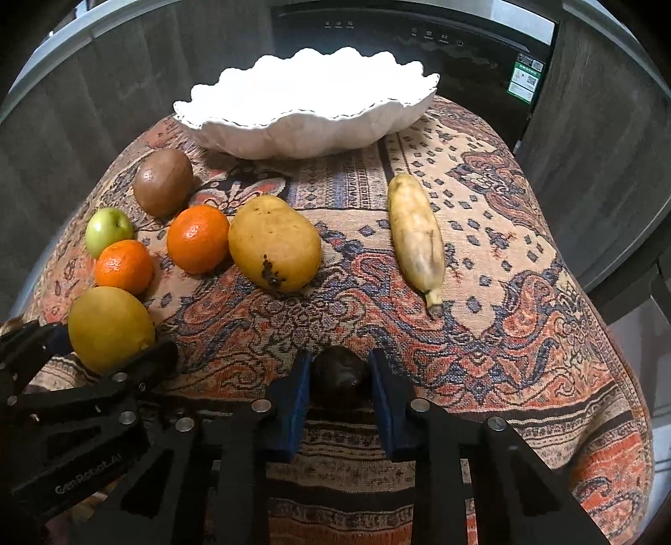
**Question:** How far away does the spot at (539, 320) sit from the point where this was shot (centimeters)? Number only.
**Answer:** 13.4

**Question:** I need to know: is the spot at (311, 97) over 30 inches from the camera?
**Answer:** No.

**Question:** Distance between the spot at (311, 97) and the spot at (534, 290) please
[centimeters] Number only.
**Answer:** 33.8

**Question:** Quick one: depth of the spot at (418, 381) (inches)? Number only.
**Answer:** 4.8

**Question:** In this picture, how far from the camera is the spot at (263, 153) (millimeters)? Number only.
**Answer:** 181

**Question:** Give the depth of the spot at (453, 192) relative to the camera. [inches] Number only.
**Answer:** 7.5

